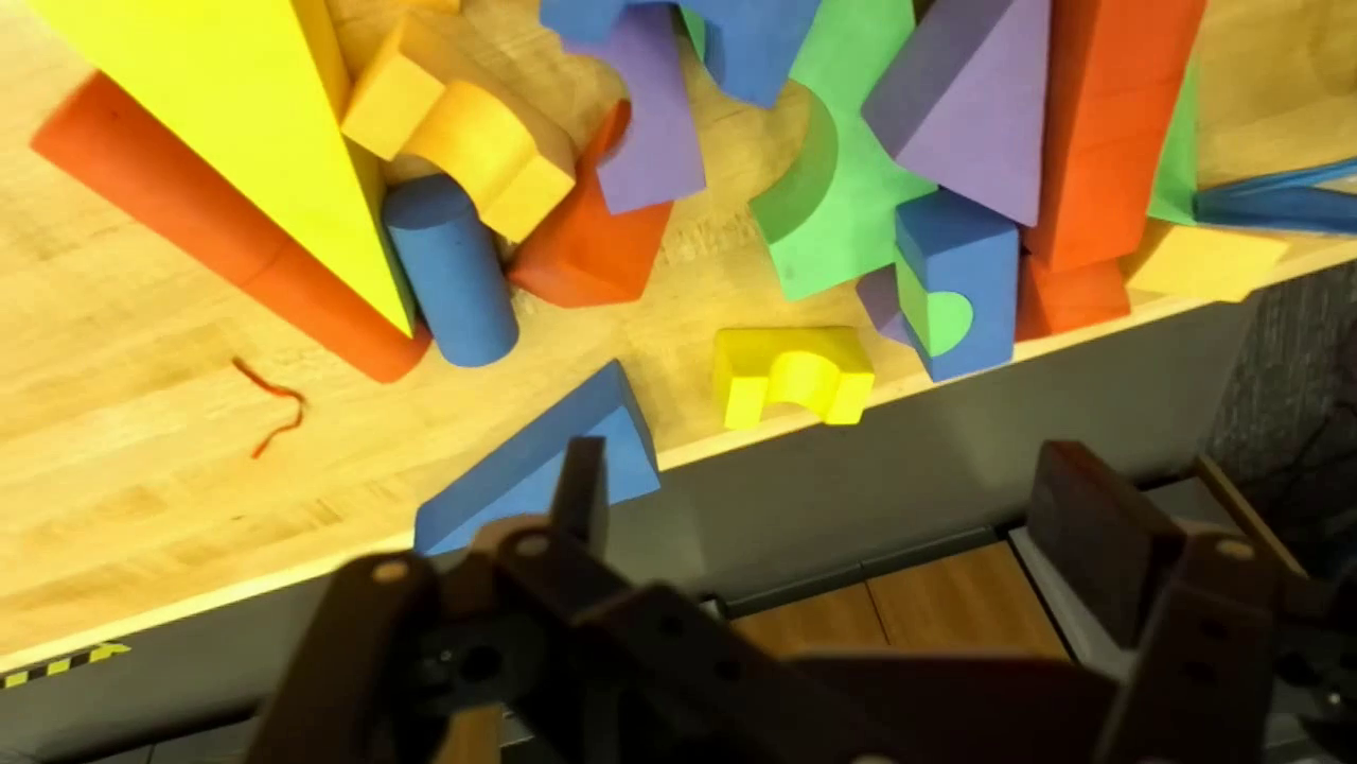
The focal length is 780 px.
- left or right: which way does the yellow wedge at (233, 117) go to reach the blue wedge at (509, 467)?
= right
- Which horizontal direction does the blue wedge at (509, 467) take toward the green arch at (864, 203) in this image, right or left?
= right
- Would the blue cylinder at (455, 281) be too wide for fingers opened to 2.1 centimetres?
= yes
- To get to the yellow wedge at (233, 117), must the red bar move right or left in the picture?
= left
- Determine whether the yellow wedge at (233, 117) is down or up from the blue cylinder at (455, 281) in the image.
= up
